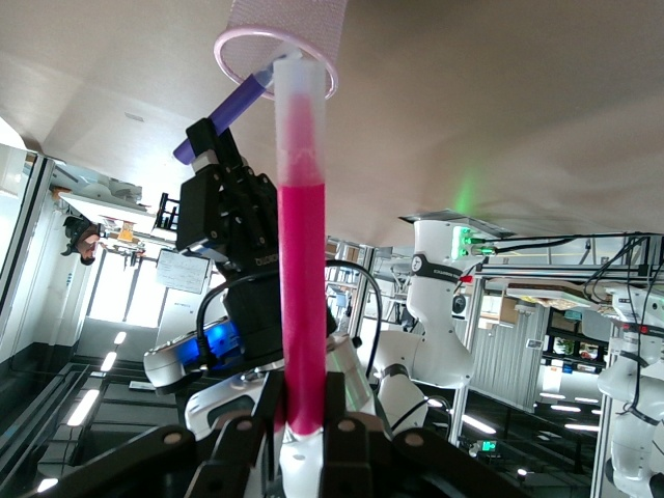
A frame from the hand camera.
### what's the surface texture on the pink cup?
Fine mesh

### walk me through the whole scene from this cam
The view is upside down, with black gripper fingers at the bottom edge holding a bright pink marker-like object with a translucent end. Behind it, another robot arm with a black gripper holds a purple marker near a pink mesh cup on a pale tabletop. More white robot arms, lit ceiling lights and a person are visible in the background.

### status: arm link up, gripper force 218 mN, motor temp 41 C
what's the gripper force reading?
The gripper force is 218 mN.

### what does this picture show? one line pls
An upside-down view of a robot workspace where one gripper holds a pink marker-like item and another arm holds a purple one by a mesh cup.

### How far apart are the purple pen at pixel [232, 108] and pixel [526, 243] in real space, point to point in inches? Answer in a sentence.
As the crow flies, the purple pen at pixel [232, 108] to pixel [526, 243] is 35.3 in.

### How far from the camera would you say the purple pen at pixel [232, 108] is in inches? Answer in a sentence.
The camera is separated from the purple pen at pixel [232, 108] by 12.2 in.

